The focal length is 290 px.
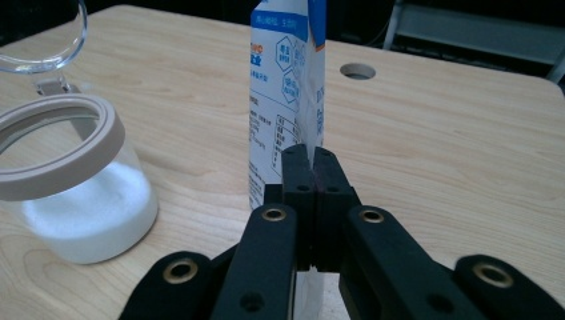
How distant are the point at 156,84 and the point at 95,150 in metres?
0.252

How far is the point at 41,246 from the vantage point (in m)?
0.216

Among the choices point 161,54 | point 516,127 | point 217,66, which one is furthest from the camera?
point 161,54

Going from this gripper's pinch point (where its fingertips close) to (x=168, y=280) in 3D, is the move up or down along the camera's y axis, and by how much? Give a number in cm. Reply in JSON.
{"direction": "down", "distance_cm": 1.7}

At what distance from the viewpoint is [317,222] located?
8.2 centimetres

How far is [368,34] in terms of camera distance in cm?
164.9

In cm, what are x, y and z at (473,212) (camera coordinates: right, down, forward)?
(15.6, 4.3, 23.4)

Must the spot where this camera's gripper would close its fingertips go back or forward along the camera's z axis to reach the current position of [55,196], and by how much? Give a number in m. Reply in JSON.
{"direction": "forward", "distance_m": 0.043}

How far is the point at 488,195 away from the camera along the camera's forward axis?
0.247 meters

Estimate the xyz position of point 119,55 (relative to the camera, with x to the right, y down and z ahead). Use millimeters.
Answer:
(-253, -162, 447)

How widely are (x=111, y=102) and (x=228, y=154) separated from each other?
7.26 inches

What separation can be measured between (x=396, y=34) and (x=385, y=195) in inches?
59.15

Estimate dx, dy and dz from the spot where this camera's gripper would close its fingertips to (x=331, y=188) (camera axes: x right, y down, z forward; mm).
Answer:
(5, 2, -29)

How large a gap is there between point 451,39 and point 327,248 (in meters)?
1.631

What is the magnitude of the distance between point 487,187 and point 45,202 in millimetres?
324

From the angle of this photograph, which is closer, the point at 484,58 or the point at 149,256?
the point at 149,256

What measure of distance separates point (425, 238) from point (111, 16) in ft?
2.188

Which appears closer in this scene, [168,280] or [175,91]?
[168,280]

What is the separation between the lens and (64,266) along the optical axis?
8.05 inches

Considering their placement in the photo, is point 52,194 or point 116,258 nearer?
point 52,194

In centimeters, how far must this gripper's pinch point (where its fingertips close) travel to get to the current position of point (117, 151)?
12.5

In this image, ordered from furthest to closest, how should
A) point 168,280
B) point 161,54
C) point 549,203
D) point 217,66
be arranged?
point 161,54
point 217,66
point 549,203
point 168,280

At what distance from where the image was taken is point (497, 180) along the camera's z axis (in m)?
0.259

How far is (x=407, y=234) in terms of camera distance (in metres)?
0.066

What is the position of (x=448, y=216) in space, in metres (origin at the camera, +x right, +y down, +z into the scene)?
(0.134, 0.046, 0.232)

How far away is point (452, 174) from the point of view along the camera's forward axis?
0.265 meters

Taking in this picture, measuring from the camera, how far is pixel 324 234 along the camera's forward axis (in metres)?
0.081
